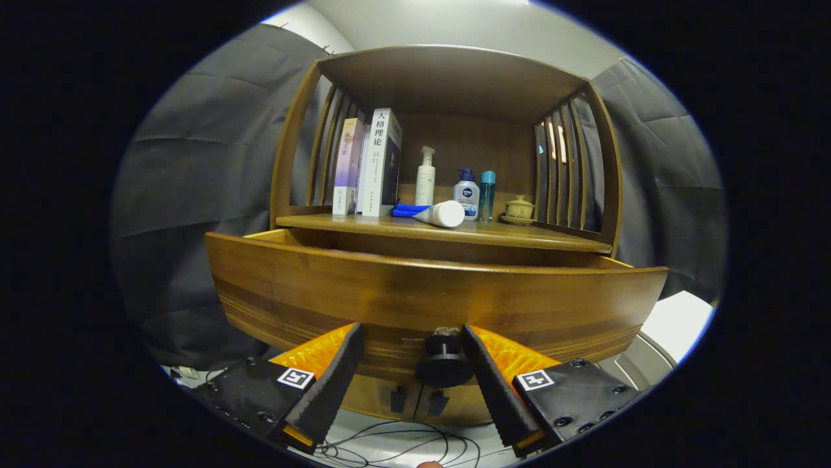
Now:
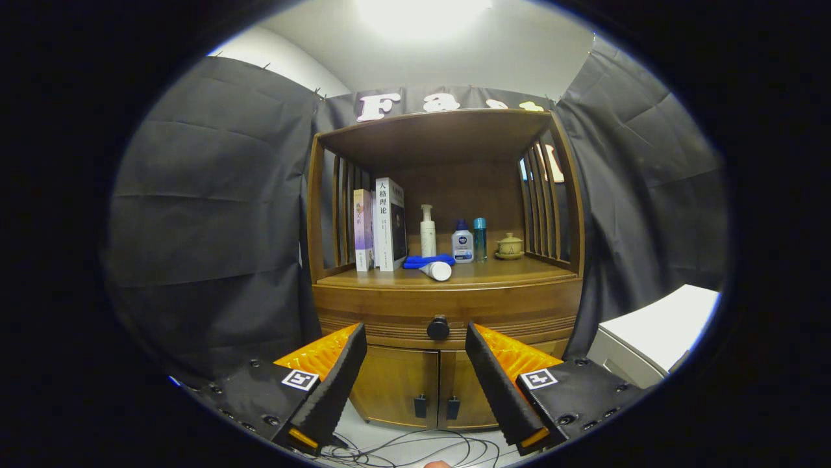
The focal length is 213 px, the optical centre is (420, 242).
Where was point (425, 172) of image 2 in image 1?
[430, 119]
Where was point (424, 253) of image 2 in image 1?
[419, 202]
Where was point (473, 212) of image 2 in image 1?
[480, 168]
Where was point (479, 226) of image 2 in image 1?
[488, 180]
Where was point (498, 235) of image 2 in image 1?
[505, 197]
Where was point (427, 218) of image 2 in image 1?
[427, 163]
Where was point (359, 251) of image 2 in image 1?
[339, 188]
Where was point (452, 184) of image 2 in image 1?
[459, 136]
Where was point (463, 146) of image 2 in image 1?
[482, 94]
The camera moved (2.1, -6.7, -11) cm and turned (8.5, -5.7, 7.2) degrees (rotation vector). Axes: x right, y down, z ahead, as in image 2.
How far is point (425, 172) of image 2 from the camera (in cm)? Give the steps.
Match in image 1: (430, 119)
Lens distortion: too large to triangulate
Estimated depth ≈ 71.8 cm
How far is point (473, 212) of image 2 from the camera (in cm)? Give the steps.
Match in image 1: (480, 168)
Lens distortion: too large to triangulate
Estimated depth ≈ 69.2 cm
